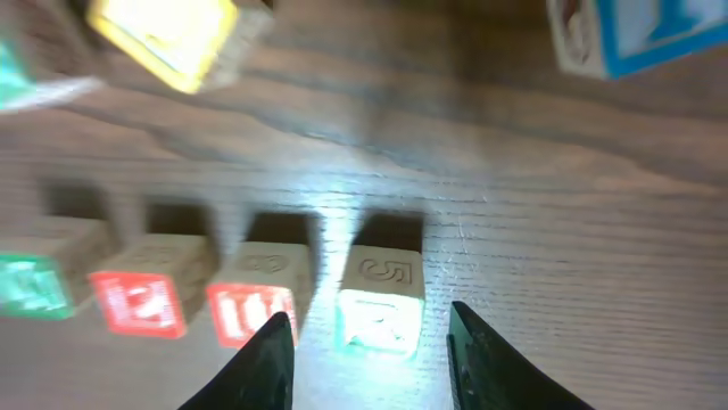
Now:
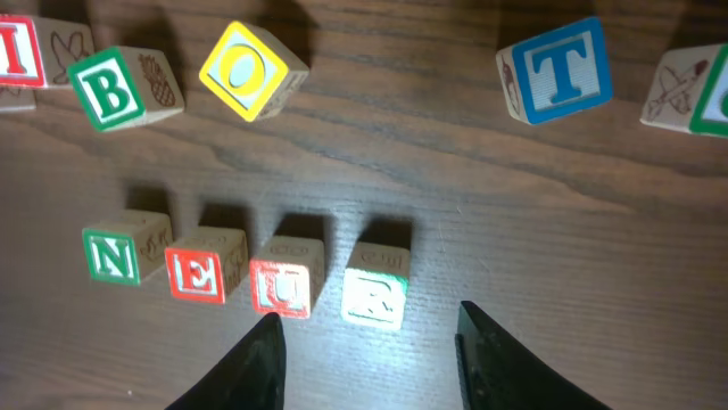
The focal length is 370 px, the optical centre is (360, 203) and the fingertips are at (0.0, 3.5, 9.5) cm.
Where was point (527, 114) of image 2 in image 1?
[605, 60]
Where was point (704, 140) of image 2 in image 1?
out of view
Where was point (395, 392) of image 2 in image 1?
out of view
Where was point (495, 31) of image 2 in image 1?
out of view
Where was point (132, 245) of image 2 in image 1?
[53, 267]
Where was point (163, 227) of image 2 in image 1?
[96, 238]
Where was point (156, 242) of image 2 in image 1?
[87, 259]
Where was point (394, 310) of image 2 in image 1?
[405, 338]
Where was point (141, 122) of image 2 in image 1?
[40, 98]
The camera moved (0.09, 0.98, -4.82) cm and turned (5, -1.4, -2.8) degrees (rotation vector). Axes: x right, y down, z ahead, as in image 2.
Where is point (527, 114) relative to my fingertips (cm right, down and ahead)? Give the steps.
Match in image 1: (605, 60)
Lens distortion: small
Without the rotation = (605, 60) rotated by (-5, 1.4, 2.8) degrees = (617, 106)
Shift in x = 617 - 527 = 90 px
Pixels from centre = 617 - 360 = 257 px
Depth = (focal length × move right - pixels from centre × move ahead) / shift = (370 × 0.09 - 257 × (-4.82)) / 90 = (33.3 - (-1238.74)) / 90 = 1272.04 / 90 = 14.1 cm
Right of the camera = (x - centre x) × depth / focal length = (527 - 360) × 14.1 / 370 = 6.4 cm
Down from the camera = (y - centre y) × depth / focal length = (114 - 203) × 14.1 / 370 = -3.4 cm
From the fingertips = (right, down, depth) - fingertips = (6.4, -3.4, 14.1) - (0.0, 3.5, 9.5) = (6.4, -6.9, 4.6) cm
Between the fingers? no
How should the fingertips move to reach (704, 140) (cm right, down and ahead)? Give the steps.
Match in image 1: out of view, so can't triangulate
Estimated depth ≈ 15.8 cm
Right of the camera ≈ 14.9 cm
Down from the camera ≈ -2.7 cm
From the fingertips = (right, down, depth) - fingertips = (14.9, -2.7, 15.8) - (0.0, 3.5, 9.5) = (14.9, -6.2, 6.3) cm
Between the fingers? no
